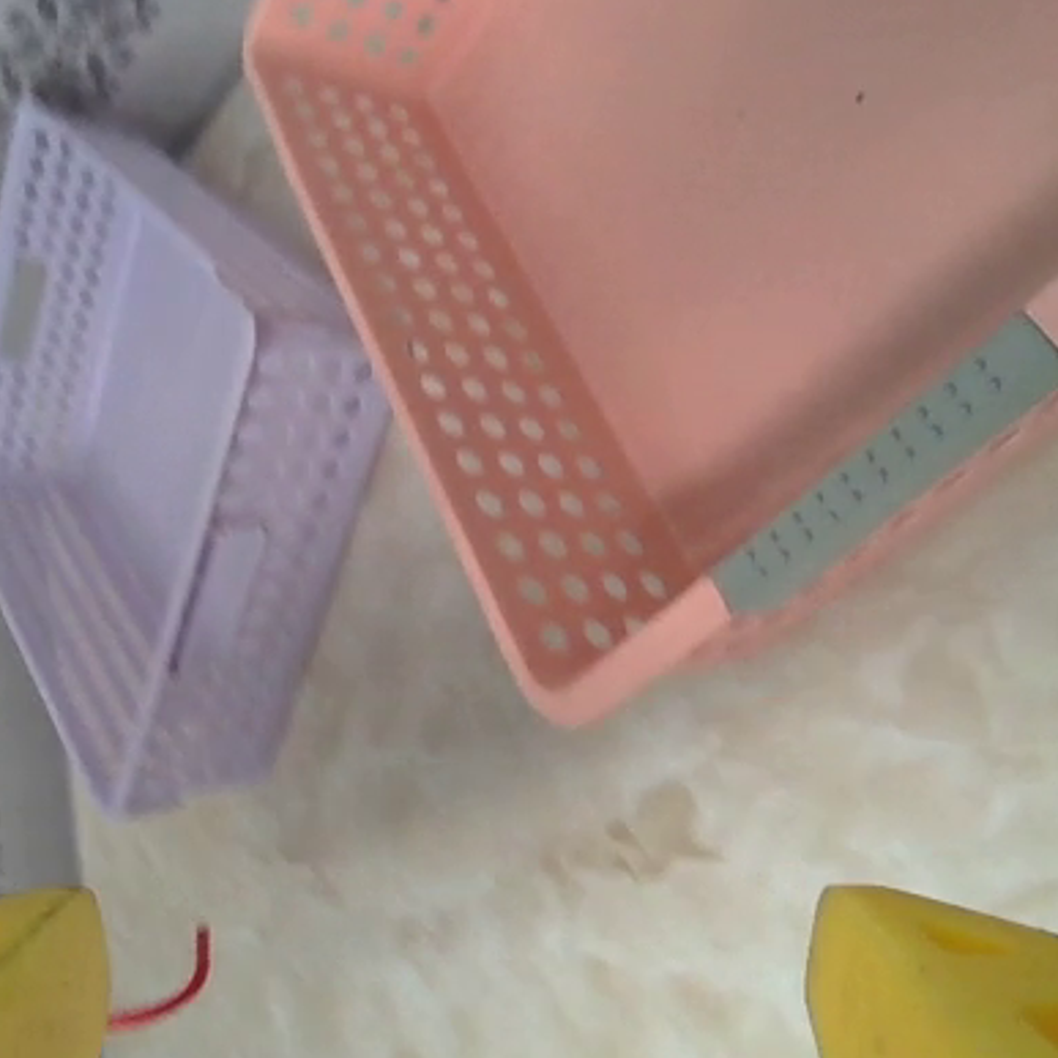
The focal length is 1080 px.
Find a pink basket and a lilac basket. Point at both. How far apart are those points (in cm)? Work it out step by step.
Pink basket: pixel (744, 195), depth ≈ 31.9 cm
Lilac basket: pixel (173, 414), depth ≈ 62.6 cm
Offset across the image ≈ 25.1 cm
Depth offset = 62.6 − 31.9 = 30.7 cm
Total distance = √(offset across the image² + depth offset²) = √(25.1² + 30.7²) = 39.7 cm
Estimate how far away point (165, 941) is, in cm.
62.4
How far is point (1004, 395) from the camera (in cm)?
18.1
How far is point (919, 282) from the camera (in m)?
0.277
